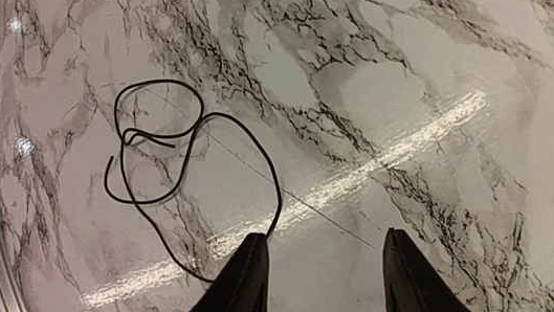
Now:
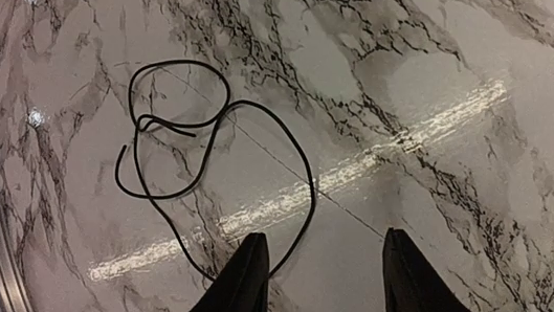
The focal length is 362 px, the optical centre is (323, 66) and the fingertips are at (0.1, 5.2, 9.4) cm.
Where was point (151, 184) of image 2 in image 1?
[137, 192]
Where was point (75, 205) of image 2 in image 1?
[69, 216]
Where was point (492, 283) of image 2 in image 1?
[450, 269]
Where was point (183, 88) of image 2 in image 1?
[163, 104]
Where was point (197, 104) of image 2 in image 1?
[175, 118]
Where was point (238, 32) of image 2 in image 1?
[209, 53]
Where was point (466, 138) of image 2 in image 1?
[415, 137]
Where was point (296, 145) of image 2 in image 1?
[262, 150]
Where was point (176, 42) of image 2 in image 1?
[155, 64]
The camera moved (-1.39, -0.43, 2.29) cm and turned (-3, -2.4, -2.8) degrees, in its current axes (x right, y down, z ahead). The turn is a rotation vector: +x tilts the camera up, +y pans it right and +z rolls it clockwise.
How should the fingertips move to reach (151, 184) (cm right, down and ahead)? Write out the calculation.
Match in image 1: (137, 192)
Lens distortion: too large to triangulate
Depth by eye ≈ 18.6 cm
Right of the camera ≈ -9.9 cm
Down from the camera ≈ 6.8 cm
From the fingertips = (right, down, depth) − fingertips = (-9.9, 6.8, 18.6) − (0.1, 5.2, 9.4) = (-10.0, 1.6, 9.2) cm
Between the fingers? no
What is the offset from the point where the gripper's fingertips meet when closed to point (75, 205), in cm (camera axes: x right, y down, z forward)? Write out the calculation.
Match in image 1: (69, 216)
Lens distortion: too large to triangulate
Depth by eye ≈ 19.2 cm
Right of the camera ≈ -16.7 cm
Down from the camera ≈ 9.4 cm
From the fingertips = (right, down, depth) − fingertips = (-16.7, 9.4, 19.2) − (0.1, 5.2, 9.4) = (-16.8, 4.2, 9.8) cm
Between the fingers? no
